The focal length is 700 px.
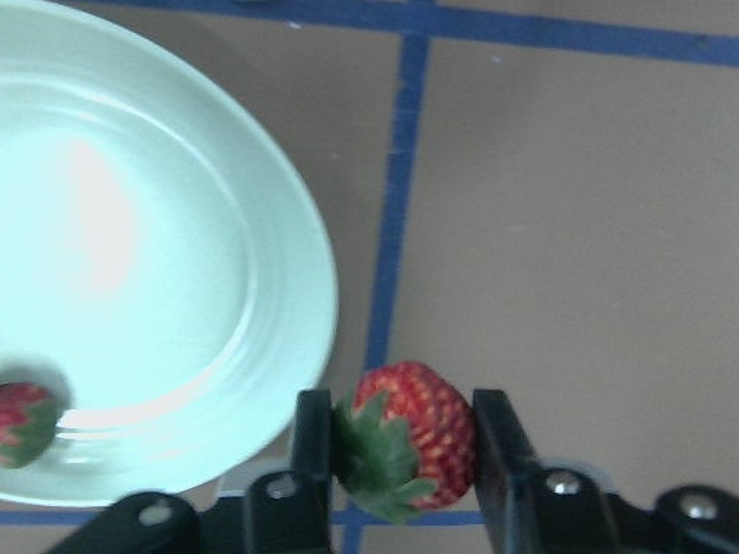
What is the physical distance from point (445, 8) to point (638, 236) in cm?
12.7

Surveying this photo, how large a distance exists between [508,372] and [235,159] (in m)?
0.162

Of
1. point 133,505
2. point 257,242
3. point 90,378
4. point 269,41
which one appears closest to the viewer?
point 133,505

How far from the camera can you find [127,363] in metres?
0.284

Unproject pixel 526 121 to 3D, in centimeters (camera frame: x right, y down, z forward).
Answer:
(5.8, -5.8, 25.8)

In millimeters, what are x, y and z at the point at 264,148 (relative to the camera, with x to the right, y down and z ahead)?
(-34, -42, 228)

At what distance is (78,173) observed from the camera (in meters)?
0.241

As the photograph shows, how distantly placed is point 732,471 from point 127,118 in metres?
0.347

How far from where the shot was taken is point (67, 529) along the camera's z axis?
340 mm

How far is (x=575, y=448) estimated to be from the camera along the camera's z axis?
0.353 meters

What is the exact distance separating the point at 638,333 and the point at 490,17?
162 millimetres

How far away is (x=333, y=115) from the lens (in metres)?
0.248

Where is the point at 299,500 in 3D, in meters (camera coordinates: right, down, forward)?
(-0.011, 0.035, 0.109)

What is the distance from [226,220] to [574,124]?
0.440 feet

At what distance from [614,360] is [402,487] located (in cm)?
21.3

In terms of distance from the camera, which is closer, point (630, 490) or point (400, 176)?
point (400, 176)

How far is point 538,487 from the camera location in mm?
112

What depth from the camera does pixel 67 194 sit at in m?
0.245

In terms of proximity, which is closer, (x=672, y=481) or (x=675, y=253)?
(x=675, y=253)

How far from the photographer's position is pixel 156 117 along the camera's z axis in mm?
230

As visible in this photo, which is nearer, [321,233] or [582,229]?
[321,233]

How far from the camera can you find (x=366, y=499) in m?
0.146

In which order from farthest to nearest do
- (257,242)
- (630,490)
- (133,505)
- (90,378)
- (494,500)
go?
(630,490), (90,378), (257,242), (494,500), (133,505)
